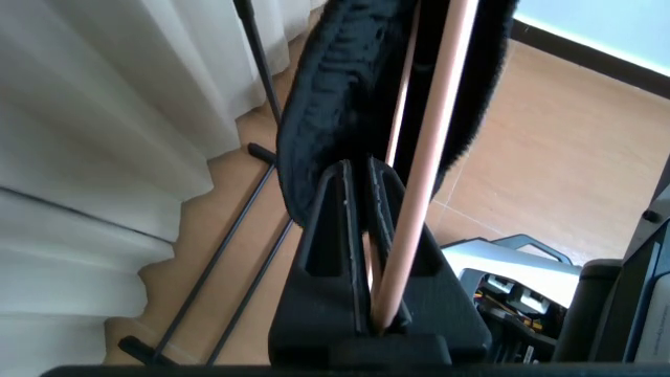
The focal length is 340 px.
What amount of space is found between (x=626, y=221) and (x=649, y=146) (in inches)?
13.04

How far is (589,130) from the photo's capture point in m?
1.319

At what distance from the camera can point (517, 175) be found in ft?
4.178

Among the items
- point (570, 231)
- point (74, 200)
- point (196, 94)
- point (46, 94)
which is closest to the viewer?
point (46, 94)

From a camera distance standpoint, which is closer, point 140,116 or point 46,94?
point 46,94

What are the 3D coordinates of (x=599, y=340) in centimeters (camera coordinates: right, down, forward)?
(25.5, 14.5, 32.3)

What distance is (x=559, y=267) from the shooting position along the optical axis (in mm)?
897

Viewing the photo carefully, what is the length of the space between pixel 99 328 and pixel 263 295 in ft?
1.660

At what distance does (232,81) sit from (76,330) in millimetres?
869

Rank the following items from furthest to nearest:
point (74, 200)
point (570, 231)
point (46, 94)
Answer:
point (570, 231) → point (74, 200) → point (46, 94)

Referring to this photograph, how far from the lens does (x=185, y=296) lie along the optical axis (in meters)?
1.151

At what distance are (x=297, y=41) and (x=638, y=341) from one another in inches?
56.52

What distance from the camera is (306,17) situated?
4.564 ft

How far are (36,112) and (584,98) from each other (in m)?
1.740

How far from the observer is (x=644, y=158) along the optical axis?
127.1cm

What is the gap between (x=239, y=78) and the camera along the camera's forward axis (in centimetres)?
114.3

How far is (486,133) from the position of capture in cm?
133.6

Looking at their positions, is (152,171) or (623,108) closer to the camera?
(152,171)

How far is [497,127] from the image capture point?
134.8cm

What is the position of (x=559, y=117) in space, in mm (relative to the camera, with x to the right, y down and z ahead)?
(902, -283, 1346)

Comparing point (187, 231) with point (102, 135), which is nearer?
point (102, 135)

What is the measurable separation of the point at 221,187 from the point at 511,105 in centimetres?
118.8

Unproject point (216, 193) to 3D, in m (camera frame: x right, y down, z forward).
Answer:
(-0.427, 0.014, 1.265)
